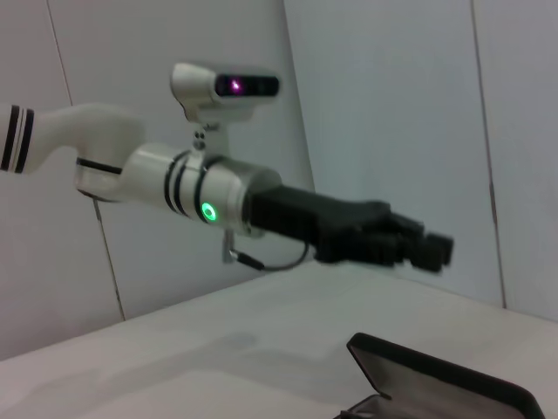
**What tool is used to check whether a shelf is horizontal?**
A spirit level

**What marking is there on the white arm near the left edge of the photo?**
Dark bands around it

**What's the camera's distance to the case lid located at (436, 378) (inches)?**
Around 15.3 inches

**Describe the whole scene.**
A white robot arm with a dark gripper reaches in from the left over a pale surface. A small camera unit is mounted on top of the arm, and pale panels stand behind it. Part of an open dark case can be seen at the bottom right.

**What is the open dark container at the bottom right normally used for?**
It looks like a hinged case, which is normally used to store and protect something.

